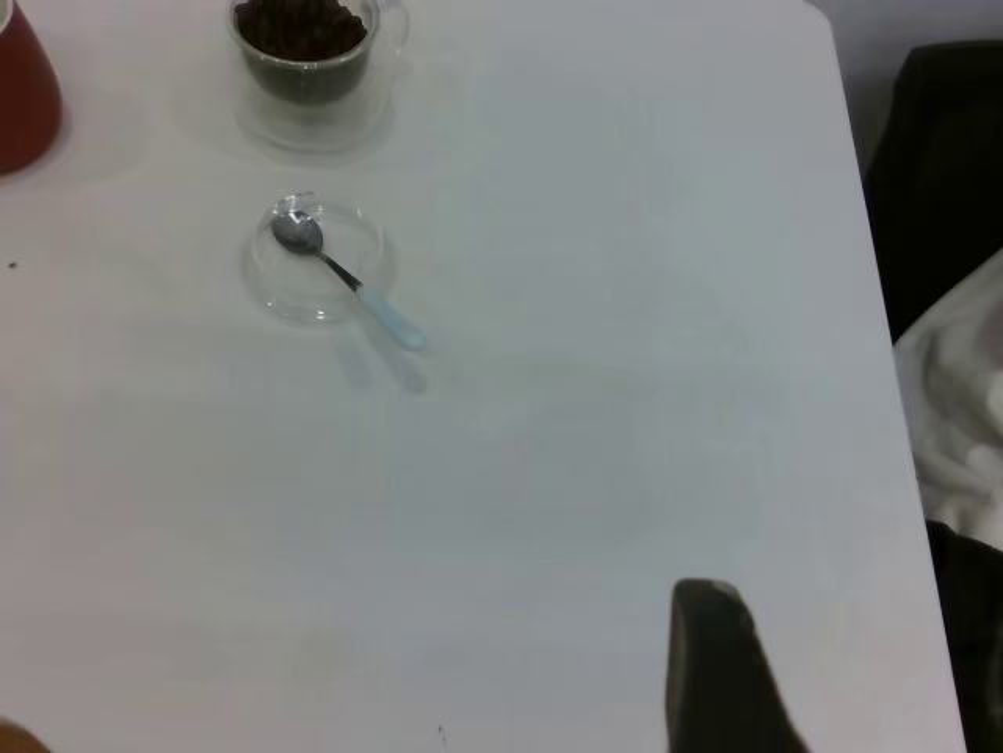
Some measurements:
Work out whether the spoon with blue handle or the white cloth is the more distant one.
the white cloth
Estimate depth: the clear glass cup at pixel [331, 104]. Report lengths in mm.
590 millimeters
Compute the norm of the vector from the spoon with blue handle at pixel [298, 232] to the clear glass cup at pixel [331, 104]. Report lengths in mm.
90 millimeters
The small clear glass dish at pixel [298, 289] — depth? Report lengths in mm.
551 millimeters
